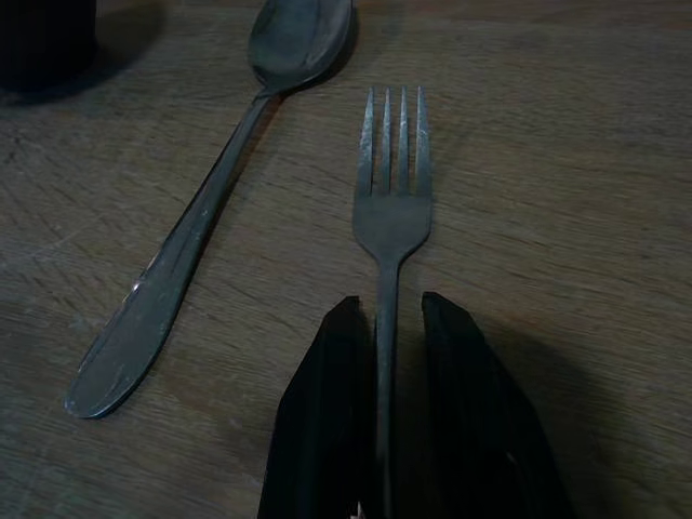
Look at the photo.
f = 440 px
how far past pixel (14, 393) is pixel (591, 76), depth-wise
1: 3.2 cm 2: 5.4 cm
1: 3.2 cm
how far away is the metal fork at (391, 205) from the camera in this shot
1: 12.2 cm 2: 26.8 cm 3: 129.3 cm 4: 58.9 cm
1: 12.2 cm
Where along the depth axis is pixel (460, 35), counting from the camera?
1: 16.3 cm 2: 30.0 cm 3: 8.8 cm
1: 16.3 cm
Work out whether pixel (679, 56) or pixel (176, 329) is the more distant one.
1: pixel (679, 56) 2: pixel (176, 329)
1: pixel (679, 56)
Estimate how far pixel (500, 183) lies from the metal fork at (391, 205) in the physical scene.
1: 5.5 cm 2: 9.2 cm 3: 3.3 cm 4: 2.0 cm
3: 3.3 cm
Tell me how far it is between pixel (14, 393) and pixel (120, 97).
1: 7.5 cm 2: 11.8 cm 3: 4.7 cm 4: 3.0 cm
2: 11.8 cm
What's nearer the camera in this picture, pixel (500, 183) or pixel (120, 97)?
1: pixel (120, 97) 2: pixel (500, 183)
2: pixel (500, 183)
